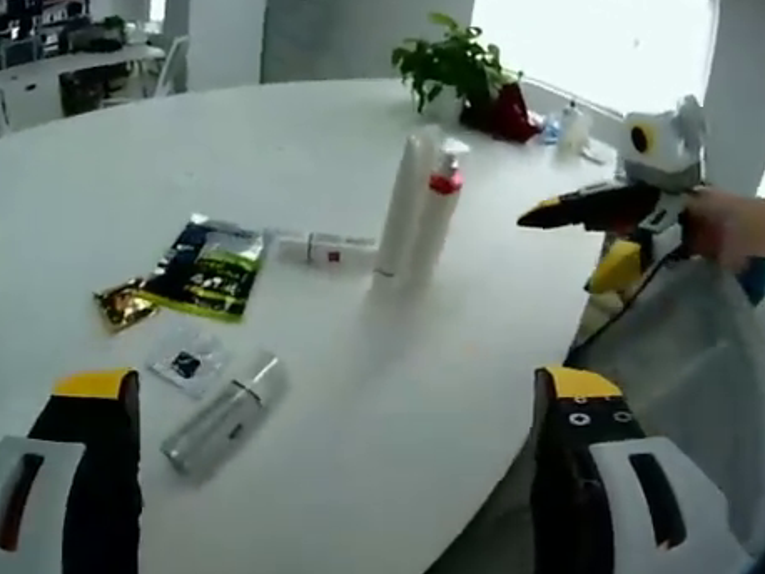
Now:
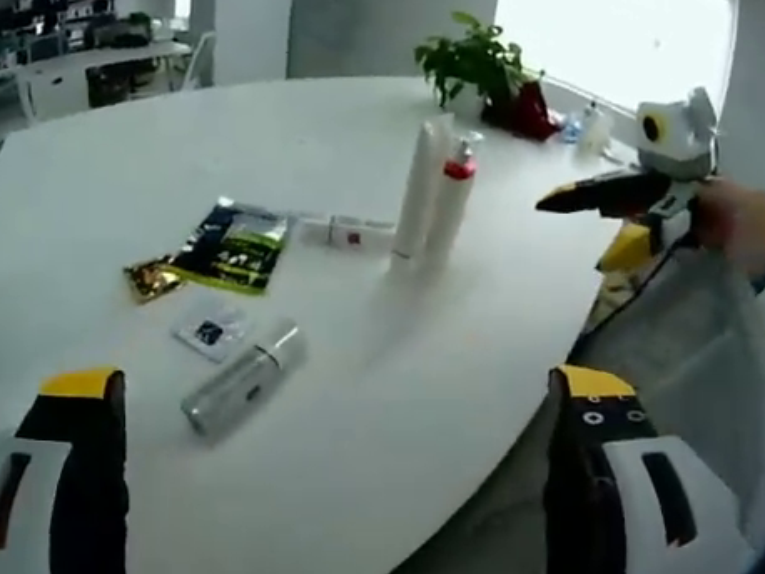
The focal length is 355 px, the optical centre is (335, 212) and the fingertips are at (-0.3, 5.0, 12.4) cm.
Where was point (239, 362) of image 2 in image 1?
[218, 399]
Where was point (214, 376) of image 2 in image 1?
[193, 414]
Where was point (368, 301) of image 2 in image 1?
[350, 323]
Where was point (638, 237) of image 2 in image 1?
[629, 254]
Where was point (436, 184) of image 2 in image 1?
[421, 199]
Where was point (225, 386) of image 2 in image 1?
[205, 425]
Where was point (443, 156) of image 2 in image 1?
[428, 169]
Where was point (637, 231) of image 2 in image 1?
[627, 248]
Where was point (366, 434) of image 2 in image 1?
[356, 467]
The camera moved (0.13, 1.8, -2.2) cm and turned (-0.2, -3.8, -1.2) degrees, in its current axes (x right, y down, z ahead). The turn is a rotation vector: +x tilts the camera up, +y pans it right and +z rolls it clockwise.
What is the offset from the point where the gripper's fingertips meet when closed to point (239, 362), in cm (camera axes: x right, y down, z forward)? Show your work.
Same point in image 1: (218, 399)
Lens distortion: too large to triangulate
Estimated depth ≈ 25.2 cm
Right of the camera ≈ -7.5 cm
Down from the camera ≈ 11.7 cm
From the fingertips = (right, down, depth) - fingertips = (-7.5, 11.7, 25.2) - (-0.3, 5.0, 12.4) = (-7.2, 6.7, 12.8) cm
Between the fingers? no
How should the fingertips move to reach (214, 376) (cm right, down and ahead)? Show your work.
Same point in image 1: (193, 414)
Lens distortion: too large to triangulate
Estimated depth ≈ 24.3 cm
Right of the camera ≈ -9.4 cm
Down from the camera ≈ 12.7 cm
From the fingertips = (right, down, depth) - fingertips = (-9.4, 12.7, 24.3) - (-0.3, 5.0, 12.4) = (-9.1, 7.7, 11.9) cm
Between the fingers? no
